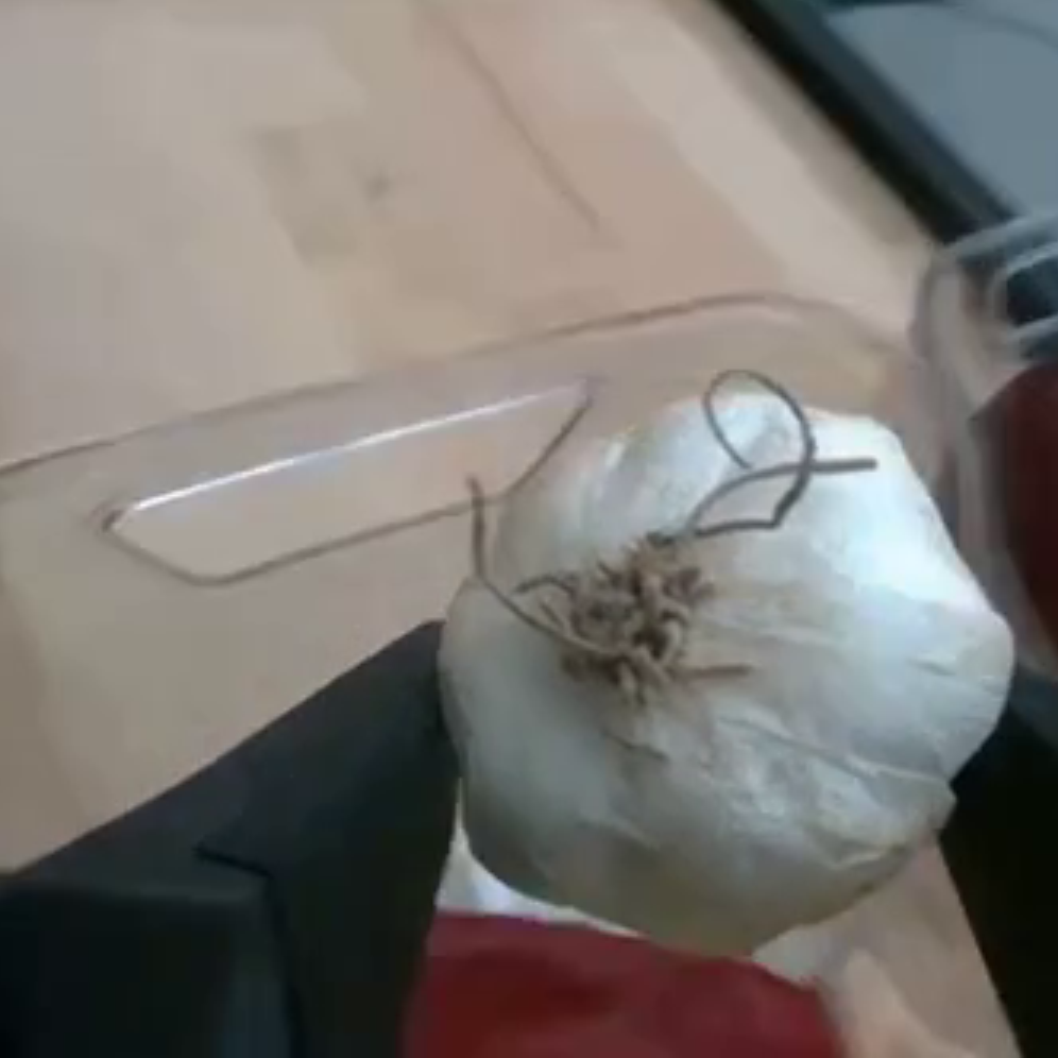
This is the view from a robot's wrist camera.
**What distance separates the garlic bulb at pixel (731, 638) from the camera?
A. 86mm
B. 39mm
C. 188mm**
A

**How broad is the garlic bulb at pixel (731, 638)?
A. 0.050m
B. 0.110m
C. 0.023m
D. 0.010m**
A

